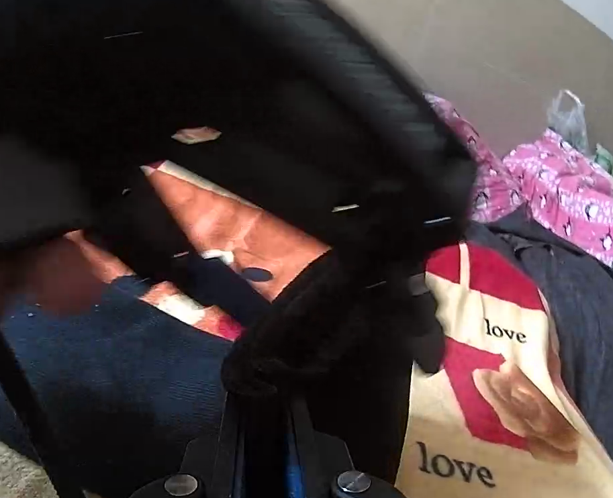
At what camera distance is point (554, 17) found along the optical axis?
1.306 metres

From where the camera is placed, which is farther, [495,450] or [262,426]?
[495,450]

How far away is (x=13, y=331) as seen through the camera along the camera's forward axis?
0.149m

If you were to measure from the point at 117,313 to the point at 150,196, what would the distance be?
85 millimetres

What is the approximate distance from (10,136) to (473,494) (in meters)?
0.232

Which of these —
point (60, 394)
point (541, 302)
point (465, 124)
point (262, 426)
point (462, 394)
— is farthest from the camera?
point (465, 124)

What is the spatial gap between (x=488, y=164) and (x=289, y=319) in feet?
4.113

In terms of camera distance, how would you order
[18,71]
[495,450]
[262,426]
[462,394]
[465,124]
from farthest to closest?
[465,124]
[462,394]
[495,450]
[262,426]
[18,71]

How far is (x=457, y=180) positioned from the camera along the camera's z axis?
2.68 inches

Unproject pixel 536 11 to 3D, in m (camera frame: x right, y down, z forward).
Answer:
(0.978, -1.003, 1.305)

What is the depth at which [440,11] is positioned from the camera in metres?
1.338

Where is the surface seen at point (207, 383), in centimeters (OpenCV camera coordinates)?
(-4.2, 5.8, 16.8)

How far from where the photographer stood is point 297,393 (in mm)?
110

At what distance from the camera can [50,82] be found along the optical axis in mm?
61

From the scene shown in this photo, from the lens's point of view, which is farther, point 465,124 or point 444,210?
point 465,124

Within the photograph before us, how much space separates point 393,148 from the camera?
0.066 metres

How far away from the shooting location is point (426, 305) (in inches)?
4.16

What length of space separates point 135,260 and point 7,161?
71mm

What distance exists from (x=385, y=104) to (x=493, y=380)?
0.318 metres

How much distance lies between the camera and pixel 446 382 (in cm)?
28.2

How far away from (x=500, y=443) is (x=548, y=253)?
0.641 m

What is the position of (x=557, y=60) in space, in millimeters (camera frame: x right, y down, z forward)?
(1066, -810, 1361)

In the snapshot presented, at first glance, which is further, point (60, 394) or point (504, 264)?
point (504, 264)
